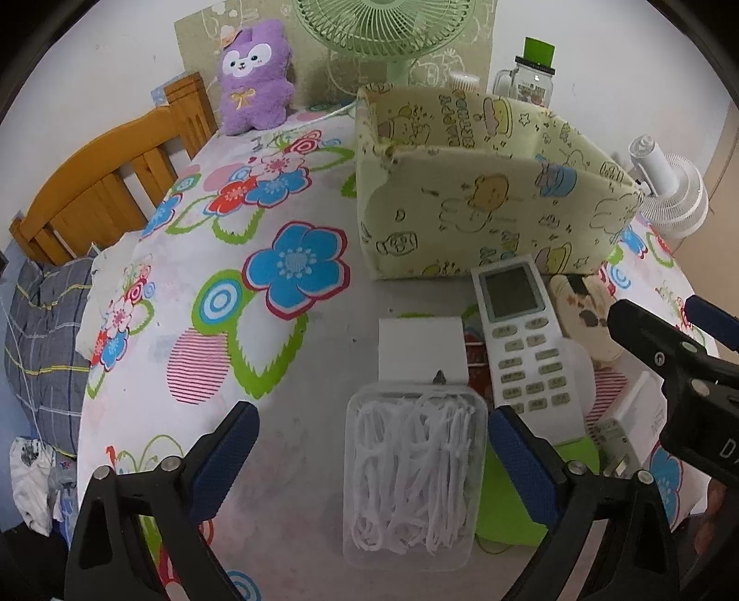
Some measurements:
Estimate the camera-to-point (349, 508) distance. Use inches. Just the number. 4.6
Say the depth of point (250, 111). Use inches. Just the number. 12.9
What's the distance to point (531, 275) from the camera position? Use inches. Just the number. 6.1
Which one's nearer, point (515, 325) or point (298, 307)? point (515, 325)
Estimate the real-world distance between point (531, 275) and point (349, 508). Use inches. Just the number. 6.6
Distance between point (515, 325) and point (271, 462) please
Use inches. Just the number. 6.1
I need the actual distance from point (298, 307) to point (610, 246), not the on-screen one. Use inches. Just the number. 9.4
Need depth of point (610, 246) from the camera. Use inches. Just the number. 6.1
